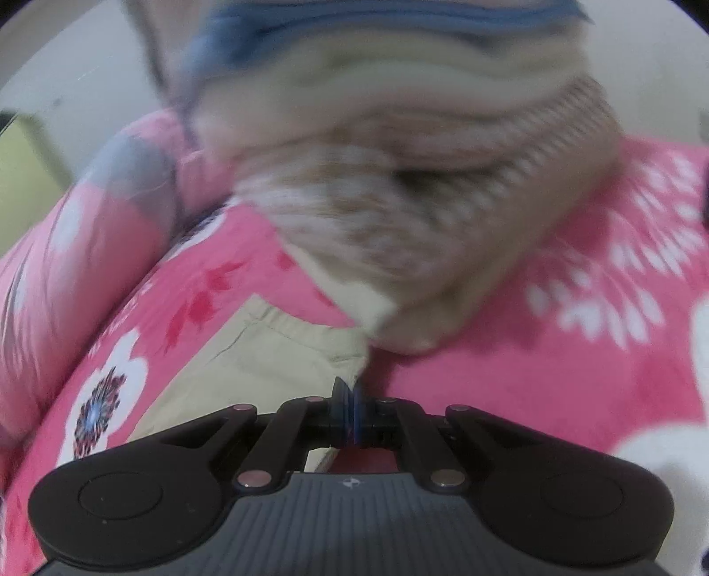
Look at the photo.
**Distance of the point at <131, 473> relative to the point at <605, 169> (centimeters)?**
I'd say 28 cm.

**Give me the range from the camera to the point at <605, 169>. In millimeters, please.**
Depth: 165 mm.

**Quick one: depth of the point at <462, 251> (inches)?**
Estimated at 5 in.

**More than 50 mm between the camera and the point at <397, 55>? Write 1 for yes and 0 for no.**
1

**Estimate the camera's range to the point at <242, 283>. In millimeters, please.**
About 331 mm from the camera.

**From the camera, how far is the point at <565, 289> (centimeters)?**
About 14 cm from the camera.

